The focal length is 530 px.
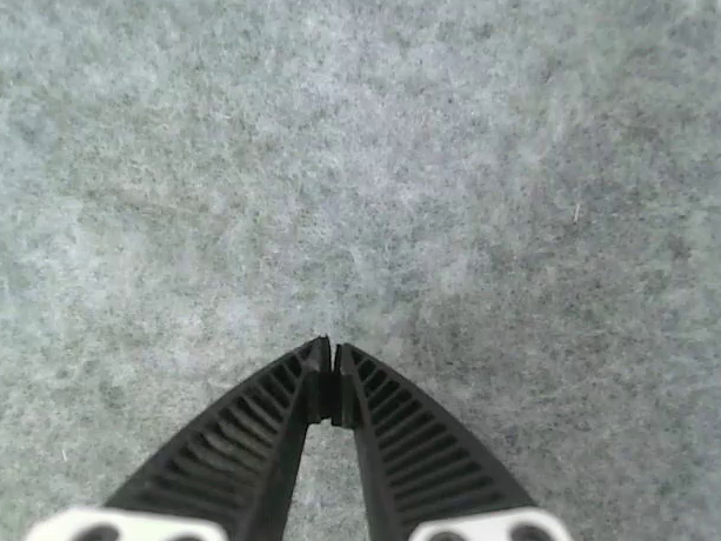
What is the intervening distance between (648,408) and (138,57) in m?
0.167

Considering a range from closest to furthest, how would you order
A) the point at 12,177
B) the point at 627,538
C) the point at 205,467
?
the point at 205,467, the point at 627,538, the point at 12,177

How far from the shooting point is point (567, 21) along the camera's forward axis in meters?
0.145

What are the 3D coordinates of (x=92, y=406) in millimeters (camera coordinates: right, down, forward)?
(-70, 36, 141)

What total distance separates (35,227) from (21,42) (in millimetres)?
55

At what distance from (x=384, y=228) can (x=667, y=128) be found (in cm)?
7.9

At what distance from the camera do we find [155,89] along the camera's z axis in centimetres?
15.1

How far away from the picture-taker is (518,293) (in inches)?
5.39

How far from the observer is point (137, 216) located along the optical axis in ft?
0.483

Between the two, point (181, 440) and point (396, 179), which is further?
point (396, 179)

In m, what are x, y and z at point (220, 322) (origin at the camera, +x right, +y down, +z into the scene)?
(-0.037, 0.014, 0.142)

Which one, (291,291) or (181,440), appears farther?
(291,291)

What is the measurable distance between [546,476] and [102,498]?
0.113 meters

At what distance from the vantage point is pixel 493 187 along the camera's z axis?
141 millimetres

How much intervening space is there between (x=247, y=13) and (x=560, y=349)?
0.126 m

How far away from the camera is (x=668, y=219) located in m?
0.137

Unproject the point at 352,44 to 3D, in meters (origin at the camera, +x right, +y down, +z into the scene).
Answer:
(-0.002, -0.063, 0.149)

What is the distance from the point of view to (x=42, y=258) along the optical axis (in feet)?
0.484

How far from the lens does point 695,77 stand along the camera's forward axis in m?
0.140

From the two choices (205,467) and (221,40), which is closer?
(205,467)

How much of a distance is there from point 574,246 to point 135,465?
0.127 meters

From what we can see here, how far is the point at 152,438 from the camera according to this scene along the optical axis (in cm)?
13.9

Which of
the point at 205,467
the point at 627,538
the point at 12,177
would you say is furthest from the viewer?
the point at 12,177
